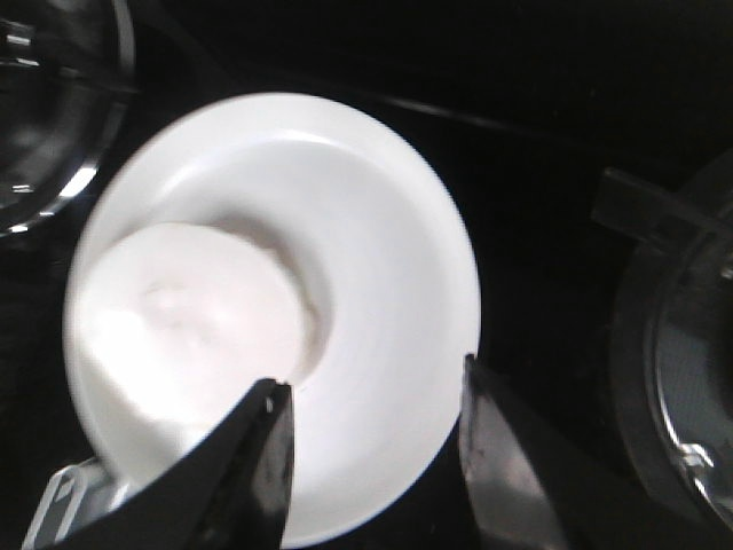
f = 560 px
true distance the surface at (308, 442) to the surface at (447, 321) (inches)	3
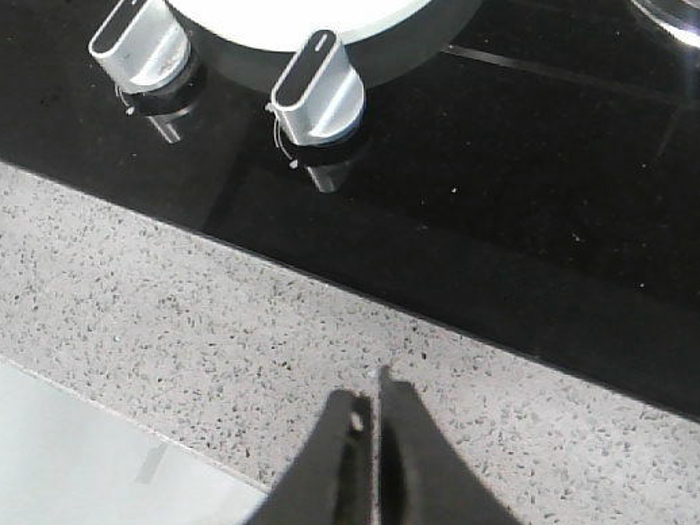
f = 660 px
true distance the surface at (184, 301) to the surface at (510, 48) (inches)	8
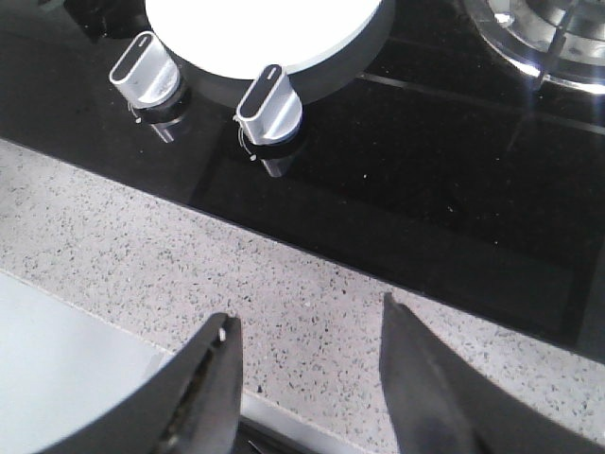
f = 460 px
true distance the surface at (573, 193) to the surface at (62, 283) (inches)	12
